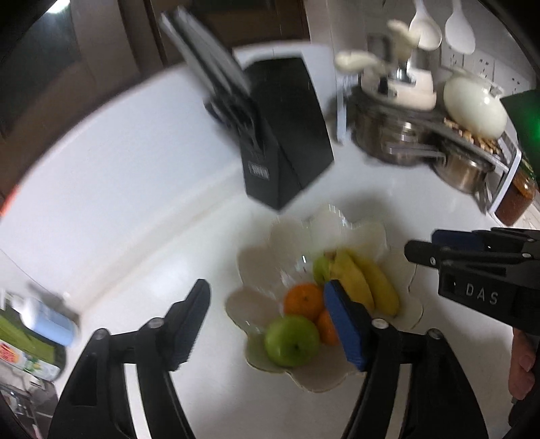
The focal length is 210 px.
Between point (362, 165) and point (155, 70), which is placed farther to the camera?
point (362, 165)

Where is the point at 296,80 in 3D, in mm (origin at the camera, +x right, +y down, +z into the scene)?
(36, -186, 210)

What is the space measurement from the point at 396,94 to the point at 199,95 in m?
0.339

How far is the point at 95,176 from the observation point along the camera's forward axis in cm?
20.8

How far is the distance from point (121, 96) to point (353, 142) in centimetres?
48.8

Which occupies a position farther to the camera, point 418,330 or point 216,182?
point 216,182

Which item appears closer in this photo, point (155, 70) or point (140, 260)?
point (155, 70)

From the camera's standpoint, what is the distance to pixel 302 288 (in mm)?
207

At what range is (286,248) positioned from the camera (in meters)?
0.247

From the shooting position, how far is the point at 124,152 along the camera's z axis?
22.4 cm

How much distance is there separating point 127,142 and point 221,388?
1.095ft

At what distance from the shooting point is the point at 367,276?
0.202 metres

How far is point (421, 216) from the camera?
0.282 m

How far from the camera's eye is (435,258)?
0.103 metres

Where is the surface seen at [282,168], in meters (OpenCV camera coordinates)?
(0.021, -0.084, 0.282)

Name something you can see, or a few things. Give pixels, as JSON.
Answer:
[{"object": "scalloped glass bowl", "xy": [378, 236]}]

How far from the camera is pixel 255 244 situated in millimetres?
306

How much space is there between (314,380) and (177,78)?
37.8 cm
